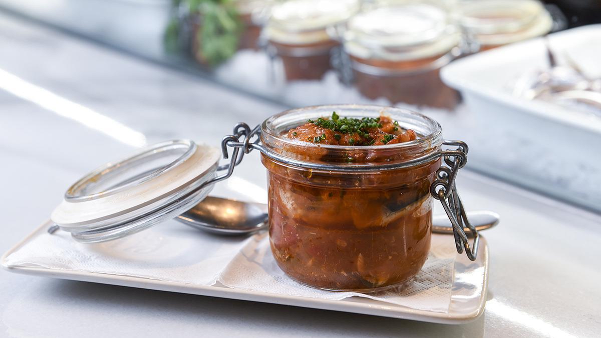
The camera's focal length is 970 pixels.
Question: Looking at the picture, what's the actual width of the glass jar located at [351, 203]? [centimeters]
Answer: 8.2 centimeters.

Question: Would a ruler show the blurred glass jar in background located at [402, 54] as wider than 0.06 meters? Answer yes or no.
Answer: Yes.

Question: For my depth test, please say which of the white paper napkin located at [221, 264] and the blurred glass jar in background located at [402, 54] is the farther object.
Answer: The blurred glass jar in background.

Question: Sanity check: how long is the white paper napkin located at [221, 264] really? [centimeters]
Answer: 20.5 centimeters.

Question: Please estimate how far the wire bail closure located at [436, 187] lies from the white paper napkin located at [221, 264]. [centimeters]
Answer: 10.6 centimeters.

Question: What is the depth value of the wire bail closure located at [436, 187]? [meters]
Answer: 0.447 meters.

